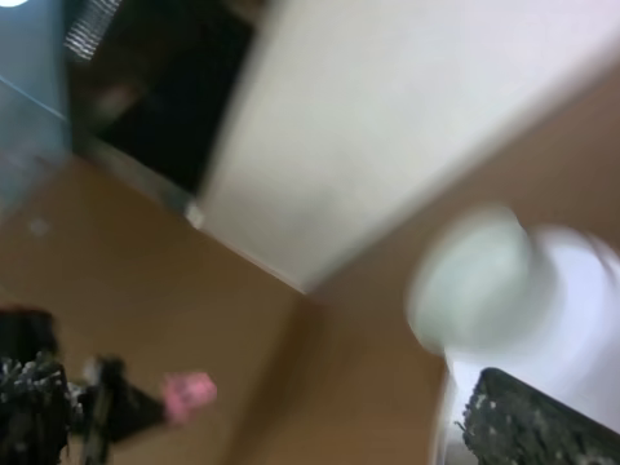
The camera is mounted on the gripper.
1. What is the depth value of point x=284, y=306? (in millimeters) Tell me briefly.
Somewhere near 1108 millimetres.
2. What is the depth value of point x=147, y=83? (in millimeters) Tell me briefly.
Somewhere near 847 millimetres.
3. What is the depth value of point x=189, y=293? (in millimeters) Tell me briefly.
Somewhere near 1075 millimetres.
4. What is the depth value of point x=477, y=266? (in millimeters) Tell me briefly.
Somewhere near 364 millimetres.
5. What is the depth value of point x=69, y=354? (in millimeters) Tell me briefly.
Somewhere near 896 millimetres.
